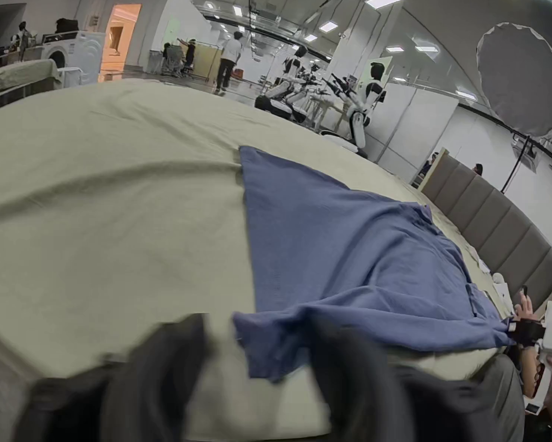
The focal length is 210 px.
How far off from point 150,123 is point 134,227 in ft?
0.93

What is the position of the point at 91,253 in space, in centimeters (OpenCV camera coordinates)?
(-12.7, 2.2, 10.7)

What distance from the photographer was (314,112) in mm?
4358

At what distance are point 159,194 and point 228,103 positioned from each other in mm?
786

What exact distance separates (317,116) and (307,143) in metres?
4.31

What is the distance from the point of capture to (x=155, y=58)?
4.57 meters

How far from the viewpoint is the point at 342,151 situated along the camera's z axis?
0.93m

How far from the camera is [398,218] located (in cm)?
42.1

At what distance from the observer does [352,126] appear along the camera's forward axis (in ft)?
8.46

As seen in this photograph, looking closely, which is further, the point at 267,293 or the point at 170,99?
the point at 170,99

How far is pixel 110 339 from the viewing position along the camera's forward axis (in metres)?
0.08

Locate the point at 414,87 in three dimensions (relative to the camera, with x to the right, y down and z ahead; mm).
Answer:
(2449, -2287, 2709)

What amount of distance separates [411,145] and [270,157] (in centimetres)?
335.1

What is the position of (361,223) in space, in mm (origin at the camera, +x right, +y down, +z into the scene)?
(124, 4, 294)

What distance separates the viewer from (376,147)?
3586mm

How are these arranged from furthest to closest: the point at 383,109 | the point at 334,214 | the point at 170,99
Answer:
the point at 383,109 → the point at 170,99 → the point at 334,214

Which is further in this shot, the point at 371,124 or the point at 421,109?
the point at 371,124

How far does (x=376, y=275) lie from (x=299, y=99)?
5388 mm

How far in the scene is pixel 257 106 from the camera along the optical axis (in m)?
3.55

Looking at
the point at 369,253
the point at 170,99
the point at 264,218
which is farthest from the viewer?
the point at 170,99

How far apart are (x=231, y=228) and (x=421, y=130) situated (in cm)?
353.4

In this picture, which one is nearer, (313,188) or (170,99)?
(313,188)

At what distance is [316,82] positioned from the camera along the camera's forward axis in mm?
3455
